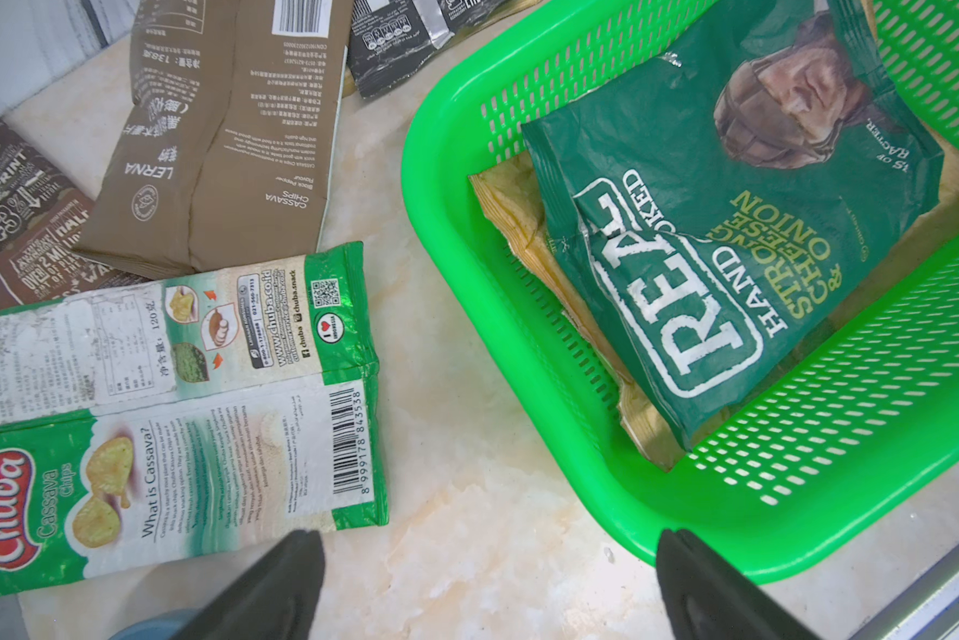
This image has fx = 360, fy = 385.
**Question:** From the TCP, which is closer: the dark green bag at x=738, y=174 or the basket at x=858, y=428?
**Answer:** The basket.

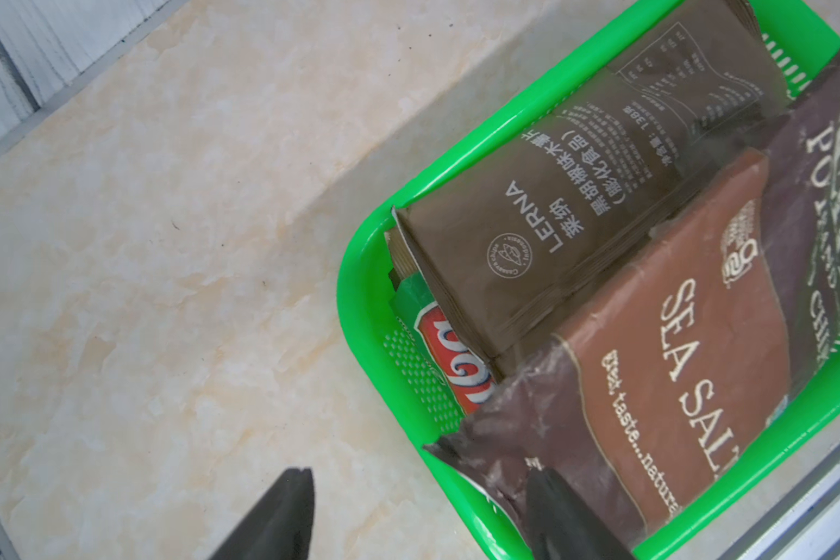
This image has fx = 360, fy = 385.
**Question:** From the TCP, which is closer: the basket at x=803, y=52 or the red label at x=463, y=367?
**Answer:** The red label.

